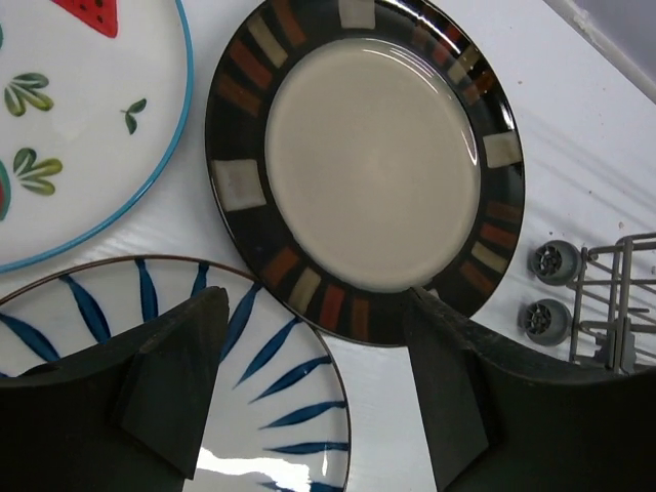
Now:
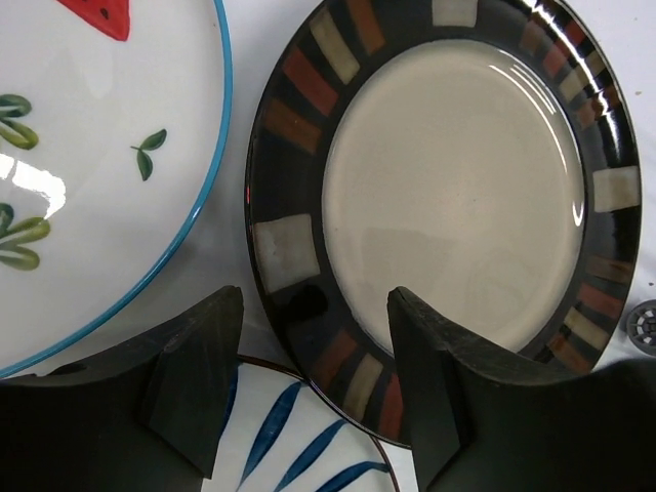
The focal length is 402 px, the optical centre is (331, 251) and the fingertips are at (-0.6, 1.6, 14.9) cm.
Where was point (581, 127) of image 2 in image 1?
[469, 103]
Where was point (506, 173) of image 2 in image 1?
[413, 138]
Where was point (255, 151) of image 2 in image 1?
[211, 110]
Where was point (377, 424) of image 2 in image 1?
[319, 319]
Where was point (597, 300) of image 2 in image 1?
[496, 236]
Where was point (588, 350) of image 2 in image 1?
[492, 273]
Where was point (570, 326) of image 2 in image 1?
[476, 256]
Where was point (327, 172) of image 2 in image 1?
[268, 131]
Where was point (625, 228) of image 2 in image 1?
[513, 179]
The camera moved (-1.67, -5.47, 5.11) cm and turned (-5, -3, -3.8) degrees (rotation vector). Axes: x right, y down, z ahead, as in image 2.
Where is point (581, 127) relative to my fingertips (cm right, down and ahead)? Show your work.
Same point in image 1: (469, 103)
Lens distortion: small
Without the rotation = (469, 103) rotated by (5, 3, 3.8) degrees = (510, 69)
Parallax in x = 510 - 581 = -71 px
Pixels from centre = 510 - 331 = 179 px
Depth = (focal length * move right - pixels from centre * move ahead) / parallax = (402 * (-1.67) - 179 * 5.11) / (-71) = (-671.34 - 914.69) / (-71) = -1586.03 / (-71) = 22.3 cm
Right of the camera ~ 14.0 cm
Down from the camera ~ -7.0 cm
From the fingertips = (right, down, depth) - fingertips = (14.0, -7.0, 22.3) - (-0.6, 1.6, 14.9) = (14.6, -8.6, 7.4) cm
Between the fingers? no
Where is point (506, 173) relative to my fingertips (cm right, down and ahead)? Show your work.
Same point in image 1: (413, 138)
Lens distortion: small
Without the rotation = (413, 138) rotated by (5, 3, 3.8) degrees = (447, 104)
Parallax in y = 104 - 173 = -69 px
Pixels from centre = 104 - 251 = -147 px
Depth = (focal length * move down - pixels from centre * move ahead) / parallax = (402 * (-5.47) - (-147) * 5.11) / (-69) = (-2198.94 - (-751.17)) / (-69) = -1447.77 / (-69) = 21.0 cm
Right of the camera ~ 9.3 cm
Down from the camera ~ -4.1 cm
From the fingertips = (right, down, depth) - fingertips = (9.3, -4.1, 21.0) - (-0.6, 1.6, 14.9) = (9.9, -5.7, 6.1) cm
Between the fingers? no
